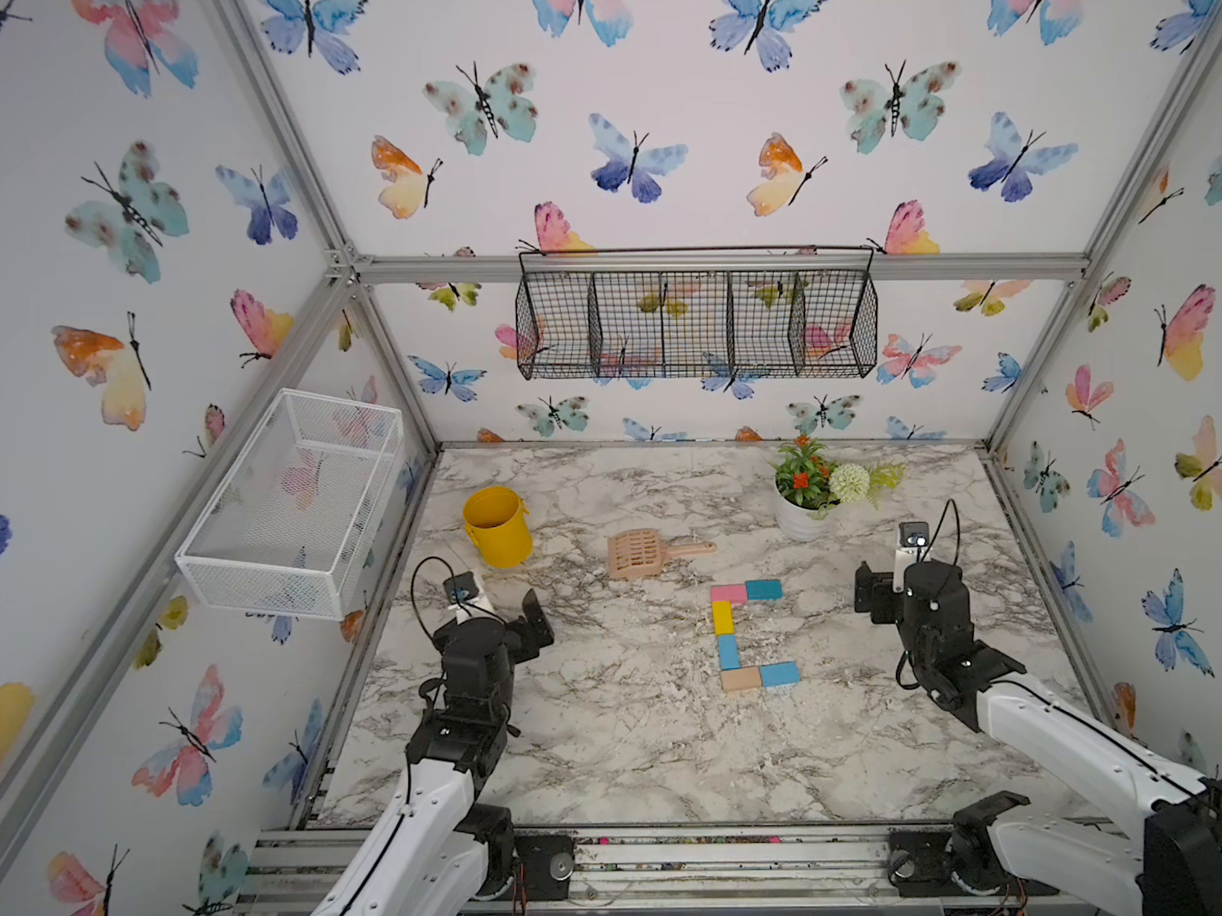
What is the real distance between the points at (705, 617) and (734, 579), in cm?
9.2
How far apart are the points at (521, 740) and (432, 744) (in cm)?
28.6
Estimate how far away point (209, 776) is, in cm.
70.3
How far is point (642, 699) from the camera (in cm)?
89.6
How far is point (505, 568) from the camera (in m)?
1.047
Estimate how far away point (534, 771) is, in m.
0.833
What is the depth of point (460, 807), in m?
0.563
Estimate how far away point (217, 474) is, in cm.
65.4
